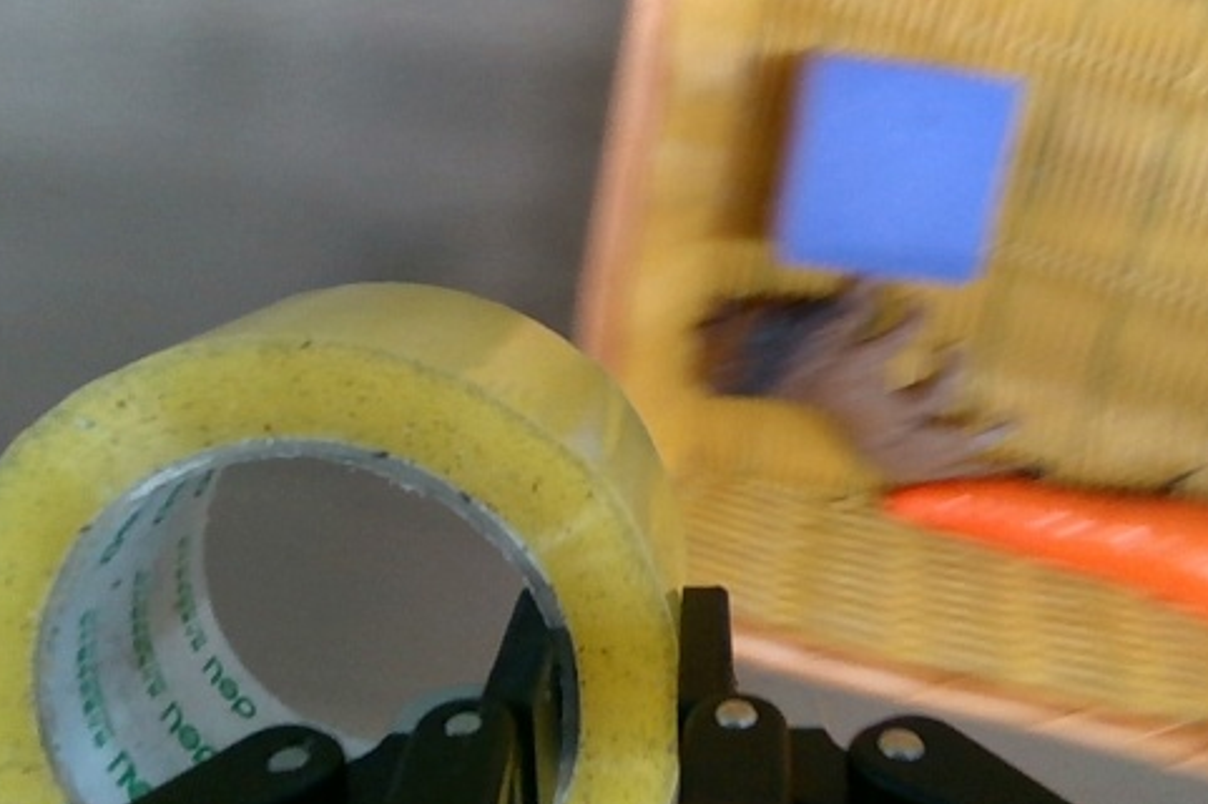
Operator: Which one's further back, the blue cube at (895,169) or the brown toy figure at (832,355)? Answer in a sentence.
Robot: Checking the blue cube at (895,169) against the brown toy figure at (832,355), the farther from the camera turns out to be the brown toy figure.
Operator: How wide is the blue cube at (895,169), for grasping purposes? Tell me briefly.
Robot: Width-wise, the blue cube at (895,169) comes in at 63 mm.
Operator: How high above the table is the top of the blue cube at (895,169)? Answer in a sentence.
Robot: Measured up from the table, the highest point of the blue cube at (895,169) is at 62 mm.
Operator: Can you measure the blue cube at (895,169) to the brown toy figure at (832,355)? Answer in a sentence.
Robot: The Euclidean distance from the blue cube at (895,169) to the brown toy figure at (832,355) measures 76 mm.
